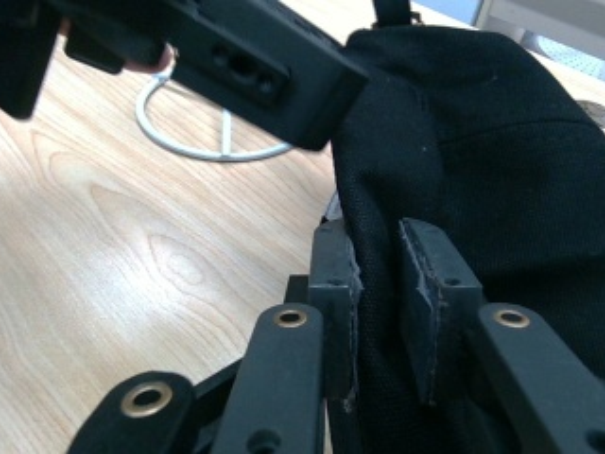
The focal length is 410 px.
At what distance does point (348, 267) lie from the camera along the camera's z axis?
0.09m

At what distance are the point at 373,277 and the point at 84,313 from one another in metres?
0.16

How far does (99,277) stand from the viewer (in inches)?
8.44

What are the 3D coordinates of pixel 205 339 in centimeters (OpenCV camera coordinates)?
(-4.4, 5.2, 19.5)

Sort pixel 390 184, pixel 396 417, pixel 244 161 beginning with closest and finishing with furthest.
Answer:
1. pixel 396 417
2. pixel 390 184
3. pixel 244 161

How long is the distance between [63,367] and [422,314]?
0.542 ft

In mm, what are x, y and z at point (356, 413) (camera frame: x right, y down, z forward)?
(12, 41, 89)

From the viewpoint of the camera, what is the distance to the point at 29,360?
184 millimetres

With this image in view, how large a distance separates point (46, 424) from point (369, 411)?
0.468 ft

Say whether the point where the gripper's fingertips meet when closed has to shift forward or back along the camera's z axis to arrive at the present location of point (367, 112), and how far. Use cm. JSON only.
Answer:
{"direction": "forward", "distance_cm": 3.1}

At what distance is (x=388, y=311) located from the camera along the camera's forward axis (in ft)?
0.31

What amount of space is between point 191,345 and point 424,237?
0.14 meters

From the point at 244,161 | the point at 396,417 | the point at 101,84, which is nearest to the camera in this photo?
the point at 396,417

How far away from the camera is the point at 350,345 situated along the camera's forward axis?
7.9 cm

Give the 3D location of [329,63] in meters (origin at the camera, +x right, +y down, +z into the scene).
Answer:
(0.006, -0.033, 0.084)

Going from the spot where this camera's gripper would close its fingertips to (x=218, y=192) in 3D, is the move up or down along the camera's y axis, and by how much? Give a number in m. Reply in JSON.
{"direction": "up", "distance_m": 0.028}

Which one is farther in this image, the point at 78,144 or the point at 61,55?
the point at 61,55

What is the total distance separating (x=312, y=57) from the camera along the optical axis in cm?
8.9

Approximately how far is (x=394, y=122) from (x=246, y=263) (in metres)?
0.12

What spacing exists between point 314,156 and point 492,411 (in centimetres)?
24.5

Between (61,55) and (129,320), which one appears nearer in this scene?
(129,320)

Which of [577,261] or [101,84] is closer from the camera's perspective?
[577,261]

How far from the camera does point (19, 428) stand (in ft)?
0.54

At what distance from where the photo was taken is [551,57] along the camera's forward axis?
1630mm

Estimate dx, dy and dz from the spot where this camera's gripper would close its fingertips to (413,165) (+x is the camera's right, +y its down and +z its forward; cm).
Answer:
(1.5, -2.6, 1.4)

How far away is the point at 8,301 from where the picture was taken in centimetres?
20.2

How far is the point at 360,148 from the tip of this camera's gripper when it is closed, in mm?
33
